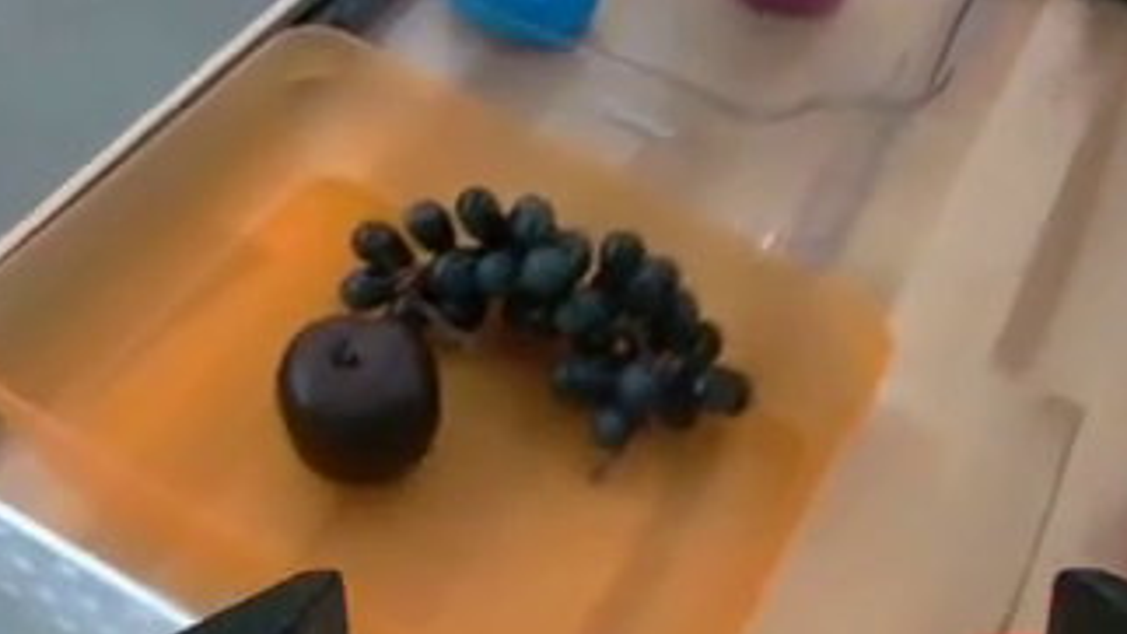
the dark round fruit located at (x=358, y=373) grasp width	5 centimeters
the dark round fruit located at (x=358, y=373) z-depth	37 centimeters
